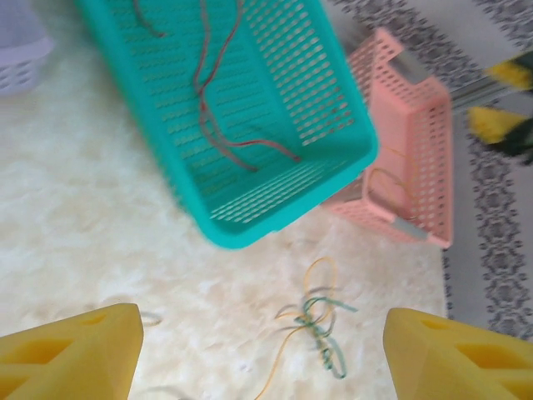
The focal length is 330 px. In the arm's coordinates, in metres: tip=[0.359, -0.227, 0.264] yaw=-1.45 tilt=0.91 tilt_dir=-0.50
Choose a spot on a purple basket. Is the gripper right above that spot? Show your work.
Purple basket: at (27, 45)
Going straight down, the gripper lands at: (95, 295)
Gap right in the image ≈ -0.077 m
Gap up in the image ≈ 0.168 m
Image right, in the arm's axes = (cos(yaw), sin(yaw)) = (cos(-1.45), sin(-1.45)) = (0.121, -0.993)
Image up, in the arm's axes = (-sin(yaw), cos(yaw)) = (0.993, 0.121)
Move = gap right * image right + gap up * image up = -0.077 * (0.121, -0.993) + 0.168 * (0.993, 0.121) = (0.158, 0.097) m
Target = tip + move = (0.359, -0.227) + (0.158, 0.097) = (0.517, -0.130) m
Distance to move = sqrt(0.158^2 + 0.097^2) = 0.185 m
Lined up (within 0.02 m)? 0.185 >= 0.02, so no
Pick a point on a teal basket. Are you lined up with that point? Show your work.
Teal basket: at (284, 89)
Going straight down, the gripper lands at: (95, 295)
Gap right in the image ≈ 0.193 m
Gap up in the image ≈ 0.263 m
Image right, in the arm's axes = (cos(yaw), sin(yaw)) = (cos(-1.45), sin(-1.45)) = (0.121, -0.993)
Image up, in the arm's axes = (-sin(yaw), cos(yaw)) = (0.993, 0.121)
Move = gap right * image right + gap up * image up = 0.193 * (0.121, -0.993) + 0.263 * (0.993, 0.121) = (0.285, -0.160) m
Target = tip + move = (0.359, -0.227) + (0.285, -0.160) = (0.644, -0.387) m
Distance to move = sqrt(0.285^2 + (-0.160)^2) = 0.327 m
Lined up (within 0.02 m)? 0.327 >= 0.02, so no
